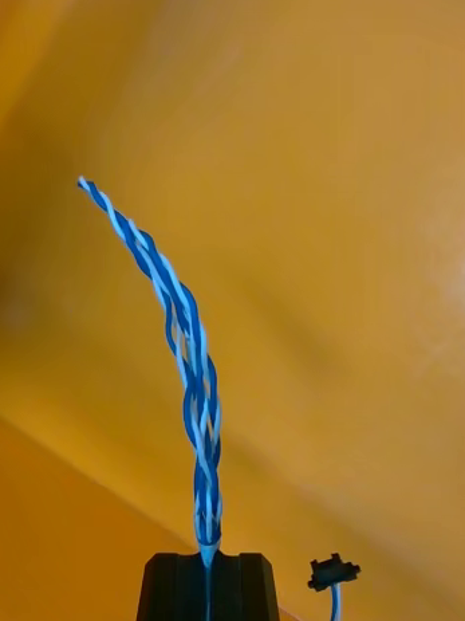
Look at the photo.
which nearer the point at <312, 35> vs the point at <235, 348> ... point at <312, 35>
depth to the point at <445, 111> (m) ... 0.154
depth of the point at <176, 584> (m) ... 0.092
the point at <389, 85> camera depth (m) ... 0.154
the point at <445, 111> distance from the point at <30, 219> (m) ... 0.133
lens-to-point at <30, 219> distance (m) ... 0.174
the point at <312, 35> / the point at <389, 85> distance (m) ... 0.026
